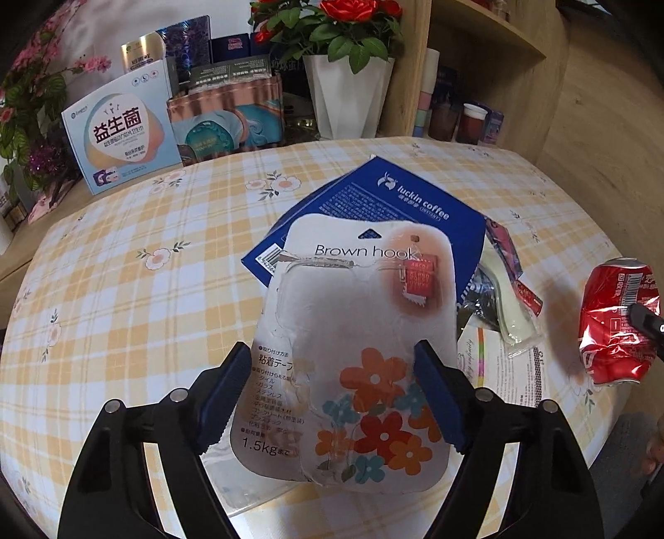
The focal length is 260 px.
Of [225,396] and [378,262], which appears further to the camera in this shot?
[378,262]

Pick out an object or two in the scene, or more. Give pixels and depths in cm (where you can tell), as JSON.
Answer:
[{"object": "yellow checked tablecloth", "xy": [137, 299], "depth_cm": 18.6}, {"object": "printed leaflet", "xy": [511, 365], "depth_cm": 14.6}, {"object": "blue luckin coffee box", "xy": [399, 199], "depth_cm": 18.3}, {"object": "wooden shelf", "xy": [492, 26]}, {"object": "back stand boxes", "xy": [120, 137]}, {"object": "can", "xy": [618, 319]}]

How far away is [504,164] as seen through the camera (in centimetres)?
43.6

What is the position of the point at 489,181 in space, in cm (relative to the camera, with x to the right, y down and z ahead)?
(27.6, -16.2, 35.8)

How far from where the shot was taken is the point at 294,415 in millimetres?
108

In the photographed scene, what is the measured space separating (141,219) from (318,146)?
292 millimetres

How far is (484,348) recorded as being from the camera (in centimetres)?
15.7

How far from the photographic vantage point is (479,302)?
17.5cm

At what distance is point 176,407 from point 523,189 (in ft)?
1.835

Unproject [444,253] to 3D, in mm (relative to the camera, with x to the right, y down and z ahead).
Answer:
(72, -14, 149)

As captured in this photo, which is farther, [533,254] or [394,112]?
[394,112]

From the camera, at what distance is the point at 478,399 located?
0.067m

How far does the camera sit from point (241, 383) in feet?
0.311

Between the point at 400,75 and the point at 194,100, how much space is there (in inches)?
14.87

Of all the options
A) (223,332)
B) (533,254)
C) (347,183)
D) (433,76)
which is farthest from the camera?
(433,76)

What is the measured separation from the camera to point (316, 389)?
115 millimetres

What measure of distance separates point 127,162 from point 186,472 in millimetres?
582

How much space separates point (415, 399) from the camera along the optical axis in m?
0.110
